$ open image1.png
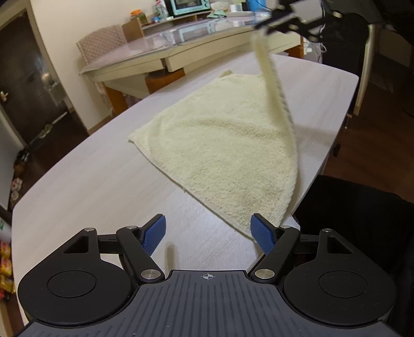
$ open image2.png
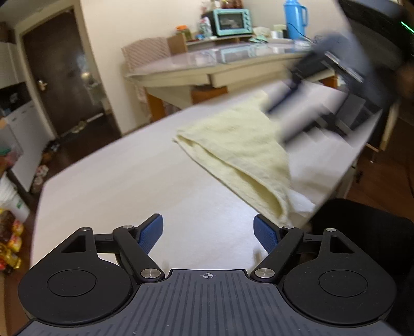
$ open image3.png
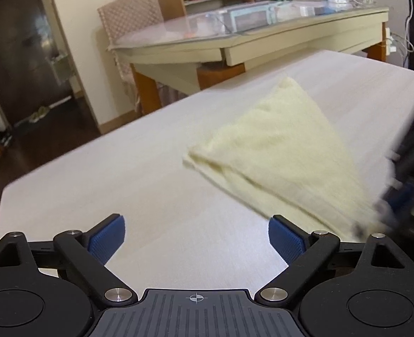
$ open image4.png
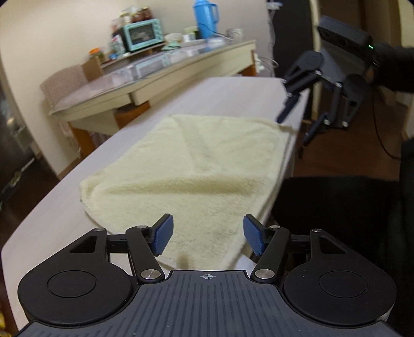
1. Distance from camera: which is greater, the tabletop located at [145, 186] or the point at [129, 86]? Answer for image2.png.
The point at [129, 86]
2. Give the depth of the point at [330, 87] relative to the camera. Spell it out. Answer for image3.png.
Forty-two centimetres
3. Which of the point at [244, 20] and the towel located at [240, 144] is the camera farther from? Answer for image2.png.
The point at [244, 20]
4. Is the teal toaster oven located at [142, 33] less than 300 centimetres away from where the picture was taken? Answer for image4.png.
Yep
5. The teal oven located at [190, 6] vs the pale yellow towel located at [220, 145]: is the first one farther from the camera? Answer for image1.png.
Yep
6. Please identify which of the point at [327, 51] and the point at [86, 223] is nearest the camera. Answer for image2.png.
The point at [327, 51]
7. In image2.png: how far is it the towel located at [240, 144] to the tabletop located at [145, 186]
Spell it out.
Fifteen centimetres
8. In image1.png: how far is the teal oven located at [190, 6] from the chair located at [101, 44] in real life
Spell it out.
Ninety-two centimetres
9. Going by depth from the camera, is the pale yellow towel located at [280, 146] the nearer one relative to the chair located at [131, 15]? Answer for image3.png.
Yep
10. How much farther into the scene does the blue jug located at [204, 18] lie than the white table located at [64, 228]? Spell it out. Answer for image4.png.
Seventy-three centimetres
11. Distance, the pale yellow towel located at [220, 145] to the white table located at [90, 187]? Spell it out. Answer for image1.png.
Twenty centimetres
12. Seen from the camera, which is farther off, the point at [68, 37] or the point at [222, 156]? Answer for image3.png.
The point at [68, 37]
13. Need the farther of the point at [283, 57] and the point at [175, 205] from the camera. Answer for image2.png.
The point at [283, 57]
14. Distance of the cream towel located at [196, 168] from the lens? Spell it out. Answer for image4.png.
Twenty-six centimetres
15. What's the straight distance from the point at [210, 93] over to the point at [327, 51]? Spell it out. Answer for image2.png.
Forty centimetres
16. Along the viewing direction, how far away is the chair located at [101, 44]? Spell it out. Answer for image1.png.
One hundred twenty centimetres
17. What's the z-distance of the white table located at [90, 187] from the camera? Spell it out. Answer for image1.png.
Twenty-five centimetres
